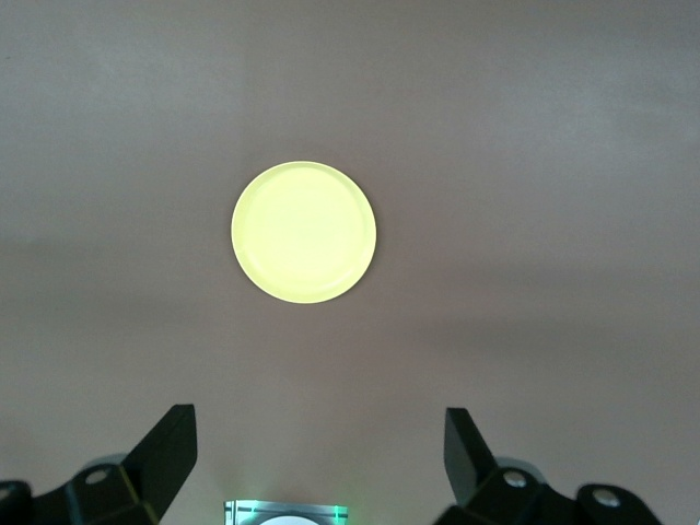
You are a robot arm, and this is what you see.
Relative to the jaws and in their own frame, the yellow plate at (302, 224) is 5 centimetres left, 7 centimetres up and 40 centimetres forward.
